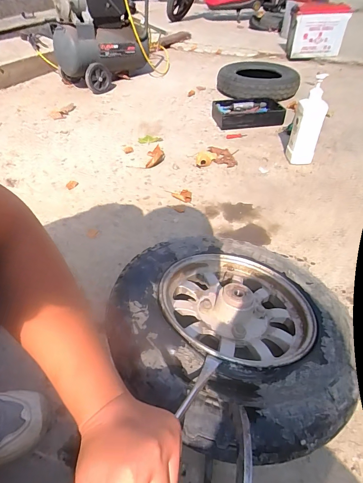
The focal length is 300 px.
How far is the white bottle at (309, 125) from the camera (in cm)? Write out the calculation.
Edges: (323, 73), (294, 165)
Real size ≈ 31.9 cm
Size in pixels = √((323 − 294)² + (165 − 73)²) = 96 px
Depth = focal length × real size / size in pixels = 300 × 31.9 / 96 = 99.7 cm
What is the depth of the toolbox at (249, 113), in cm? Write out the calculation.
Edges: (211, 115), (285, 114)
Real size ≈ 32.9 cm
Size in pixels = √((285 − 211)² + (115 − 114)²) = 74 px
Depth = focal length × real size / size in pixels = 300 × 32.9 / 74 = 133.4 cm
